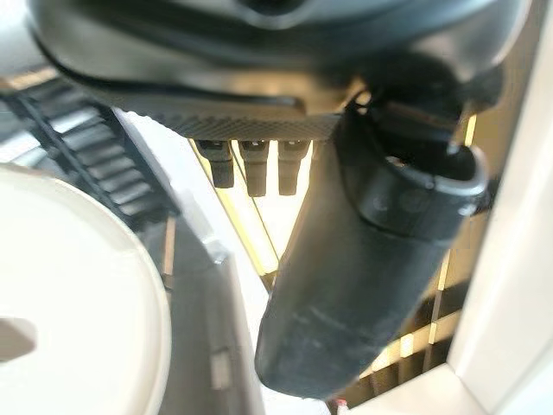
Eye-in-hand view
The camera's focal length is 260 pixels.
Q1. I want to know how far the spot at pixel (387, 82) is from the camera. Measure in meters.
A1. approx. 0.051 meters

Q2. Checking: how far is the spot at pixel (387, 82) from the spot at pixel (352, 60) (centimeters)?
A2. approx. 0.8 centimeters

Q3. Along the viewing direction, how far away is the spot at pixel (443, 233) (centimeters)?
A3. approx. 5.5 centimeters

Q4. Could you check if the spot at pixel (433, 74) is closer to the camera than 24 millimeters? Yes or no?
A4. no

